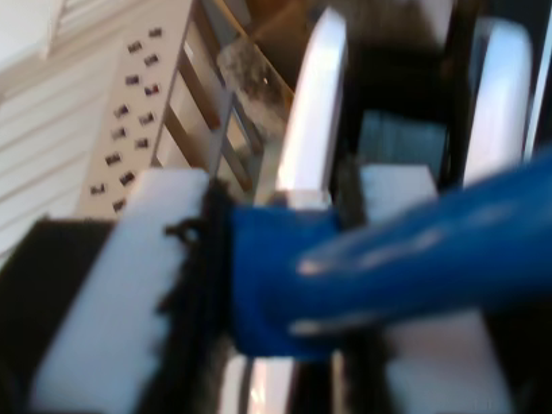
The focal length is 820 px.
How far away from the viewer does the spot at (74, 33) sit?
The spot at (74, 33) is at a depth of 3.83 m.
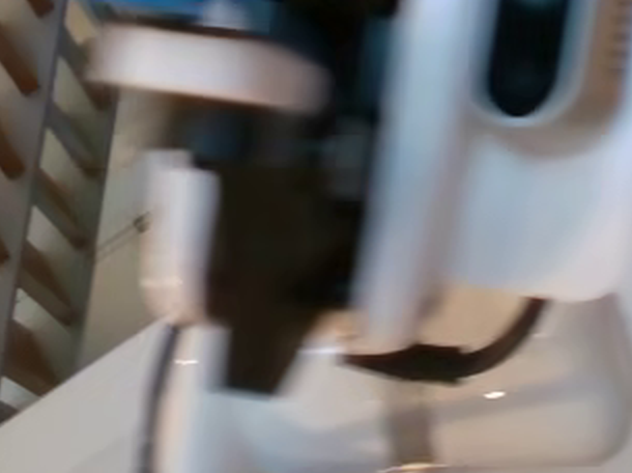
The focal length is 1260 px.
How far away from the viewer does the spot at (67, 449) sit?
The spot at (67, 449) is at a depth of 1.46 m.
